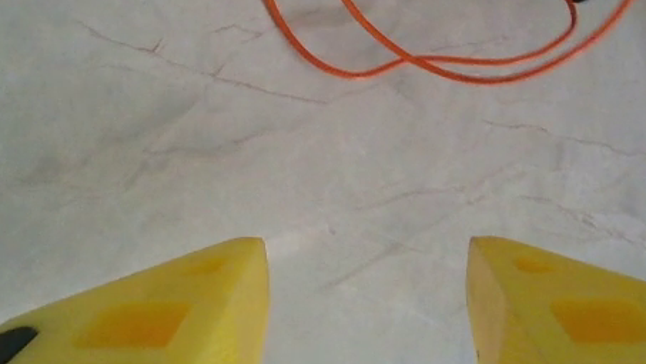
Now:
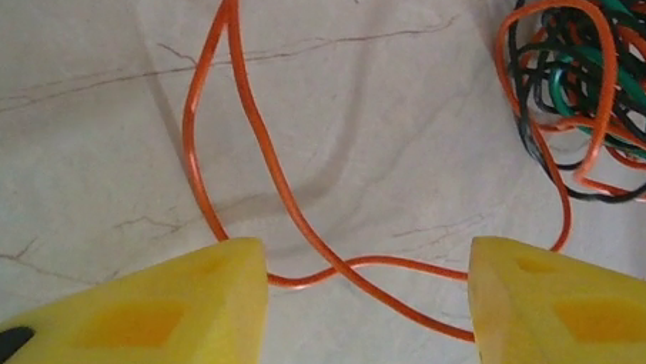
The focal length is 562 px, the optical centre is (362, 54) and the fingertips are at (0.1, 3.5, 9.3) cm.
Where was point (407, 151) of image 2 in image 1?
out of view
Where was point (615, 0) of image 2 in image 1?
out of view
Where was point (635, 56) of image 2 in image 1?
out of view
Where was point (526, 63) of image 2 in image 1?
out of view
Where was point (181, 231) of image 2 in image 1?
[263, 37]
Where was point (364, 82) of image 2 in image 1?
out of view
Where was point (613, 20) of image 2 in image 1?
out of view
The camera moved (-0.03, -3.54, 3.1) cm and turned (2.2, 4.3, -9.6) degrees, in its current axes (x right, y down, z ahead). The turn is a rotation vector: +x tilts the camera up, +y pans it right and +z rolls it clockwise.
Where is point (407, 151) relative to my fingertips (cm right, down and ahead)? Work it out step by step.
Same point in image 1: out of view, so can't triangulate
Depth: about 12.9 cm
Right of the camera = (x - centre x) * depth / focal length = (407 - 362) * 12.9 / 562 = 1.0 cm
Down from the camera = (y - centre y) * depth / focal length = (151 - 54) * 12.9 / 562 = 2.2 cm
From the fingertips = (right, down, depth) - fingertips = (1.0, 2.2, 12.9) - (0.1, 3.5, 9.3) = (0.9, -1.3, 3.6) cm
Between the fingers? no
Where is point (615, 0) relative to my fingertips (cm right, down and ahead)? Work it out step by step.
Same point in image 1: out of view, so can't triangulate
Depth: about 12.7 cm
Right of the camera = (x - centre x) * depth / focal length = (615 - 362) * 12.7 / 562 = 5.7 cm
Down from the camera = (y - centre y) * depth / focal length = (0 - 54) * 12.7 / 562 = -1.2 cm
From the fingertips = (right, down, depth) - fingertips = (5.7, -1.2, 12.7) - (0.1, 3.5, 9.3) = (5.6, -4.7, 3.4) cm
Between the fingers? no
